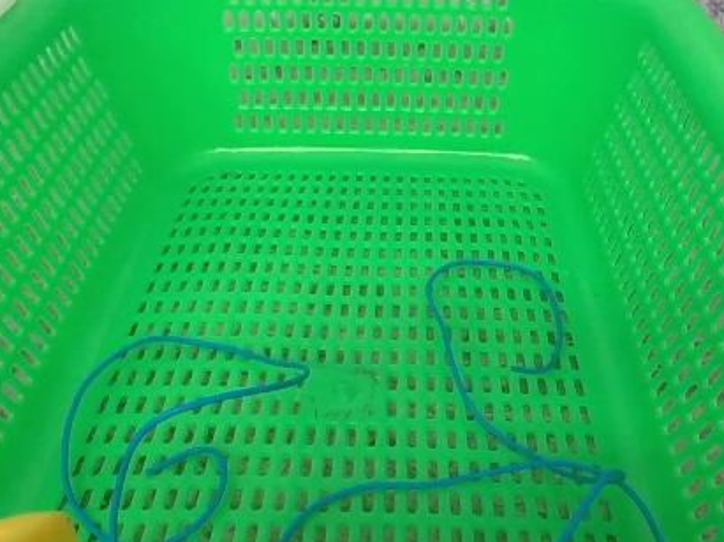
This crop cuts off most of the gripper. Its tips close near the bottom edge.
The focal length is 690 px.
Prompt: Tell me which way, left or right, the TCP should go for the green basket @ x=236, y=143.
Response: Left

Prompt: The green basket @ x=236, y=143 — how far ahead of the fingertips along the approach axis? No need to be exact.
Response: Approx. 242 millimetres

